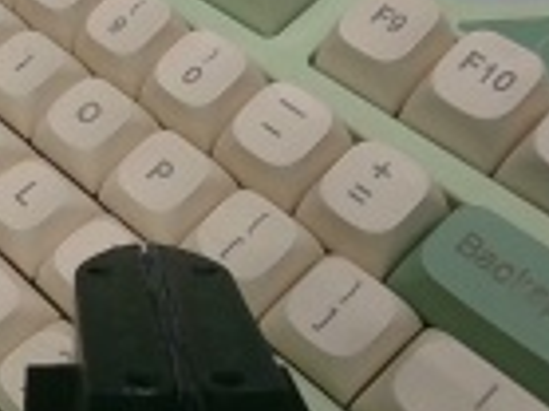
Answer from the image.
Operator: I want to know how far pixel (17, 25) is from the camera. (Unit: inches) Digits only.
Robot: 6.6
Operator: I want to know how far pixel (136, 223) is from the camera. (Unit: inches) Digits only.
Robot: 5.7
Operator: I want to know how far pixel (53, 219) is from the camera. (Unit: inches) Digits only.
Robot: 5.6
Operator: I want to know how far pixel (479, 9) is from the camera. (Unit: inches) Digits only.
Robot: 6.8
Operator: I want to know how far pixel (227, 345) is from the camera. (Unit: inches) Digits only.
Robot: 3.3
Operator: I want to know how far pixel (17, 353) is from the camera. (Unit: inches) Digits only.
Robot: 5.0
